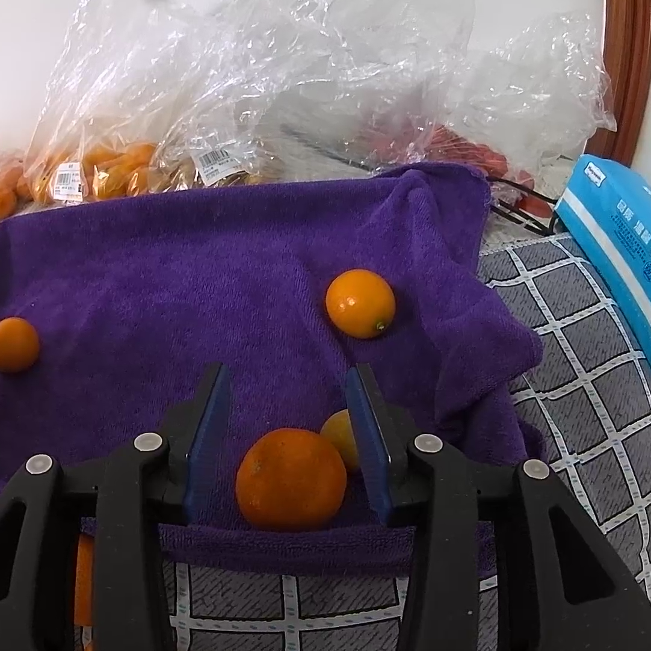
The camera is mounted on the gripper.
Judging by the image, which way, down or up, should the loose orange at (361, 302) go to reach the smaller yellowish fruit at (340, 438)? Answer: down
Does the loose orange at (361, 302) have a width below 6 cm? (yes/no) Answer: yes
